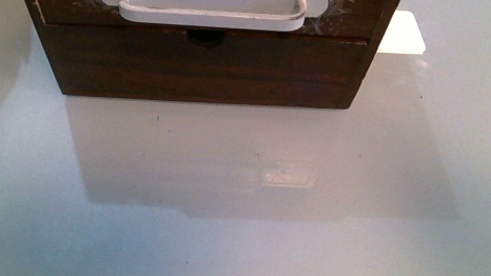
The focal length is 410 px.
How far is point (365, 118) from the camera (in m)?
0.497
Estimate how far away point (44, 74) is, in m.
0.524
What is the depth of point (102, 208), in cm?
45.0
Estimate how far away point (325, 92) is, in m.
0.496
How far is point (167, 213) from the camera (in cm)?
44.5
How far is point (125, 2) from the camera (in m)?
0.369
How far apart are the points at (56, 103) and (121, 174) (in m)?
0.125
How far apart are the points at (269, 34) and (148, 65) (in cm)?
13.6
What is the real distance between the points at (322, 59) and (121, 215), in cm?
27.2
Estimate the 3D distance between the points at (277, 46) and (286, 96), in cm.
8.9
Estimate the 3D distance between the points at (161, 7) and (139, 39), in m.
0.066
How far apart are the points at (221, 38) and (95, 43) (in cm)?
13.2
